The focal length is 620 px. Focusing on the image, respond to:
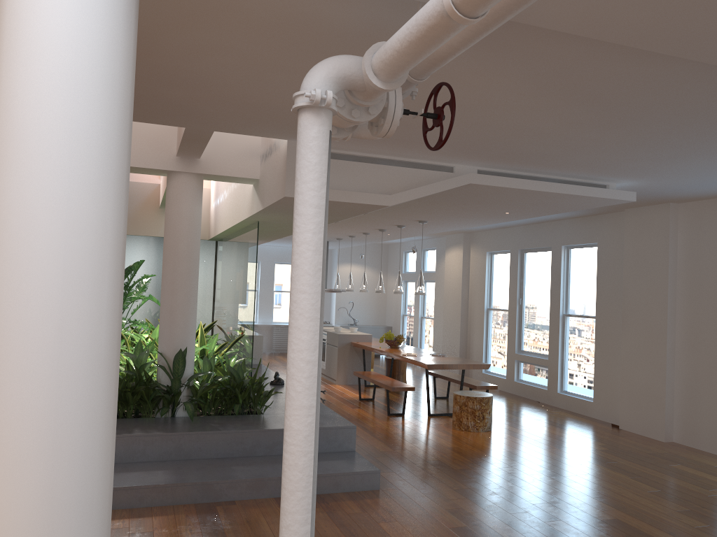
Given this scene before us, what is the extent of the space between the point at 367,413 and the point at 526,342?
3268 mm

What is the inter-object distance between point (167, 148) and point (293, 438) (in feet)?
14.2

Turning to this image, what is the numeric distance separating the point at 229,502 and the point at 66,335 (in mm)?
3389

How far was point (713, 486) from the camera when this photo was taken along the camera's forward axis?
536cm

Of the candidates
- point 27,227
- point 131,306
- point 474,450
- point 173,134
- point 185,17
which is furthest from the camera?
point 131,306

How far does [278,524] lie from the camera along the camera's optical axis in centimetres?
411

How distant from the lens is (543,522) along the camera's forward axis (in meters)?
4.33

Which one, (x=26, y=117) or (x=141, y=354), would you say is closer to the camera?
(x=26, y=117)

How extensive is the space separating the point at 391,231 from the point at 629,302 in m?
3.80

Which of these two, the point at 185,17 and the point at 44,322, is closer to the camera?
the point at 44,322

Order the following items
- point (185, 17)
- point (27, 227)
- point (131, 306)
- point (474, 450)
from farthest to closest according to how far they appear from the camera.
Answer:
point (131, 306) > point (474, 450) > point (185, 17) > point (27, 227)

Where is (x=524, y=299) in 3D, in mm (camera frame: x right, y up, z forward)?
(2663, -499, 9943)

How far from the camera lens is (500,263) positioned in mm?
10731

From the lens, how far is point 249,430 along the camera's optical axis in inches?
203

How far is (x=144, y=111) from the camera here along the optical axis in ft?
13.6

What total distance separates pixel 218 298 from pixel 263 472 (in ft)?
16.6

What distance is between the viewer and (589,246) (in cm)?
861

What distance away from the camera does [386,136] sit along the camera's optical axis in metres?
2.33

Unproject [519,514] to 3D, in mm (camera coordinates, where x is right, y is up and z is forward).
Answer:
(1159, -1774, 4477)

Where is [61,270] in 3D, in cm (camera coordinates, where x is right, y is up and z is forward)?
(-70, 0, 146)

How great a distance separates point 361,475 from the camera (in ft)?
15.9

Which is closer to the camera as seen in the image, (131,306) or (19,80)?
(19,80)

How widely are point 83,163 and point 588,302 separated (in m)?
8.11
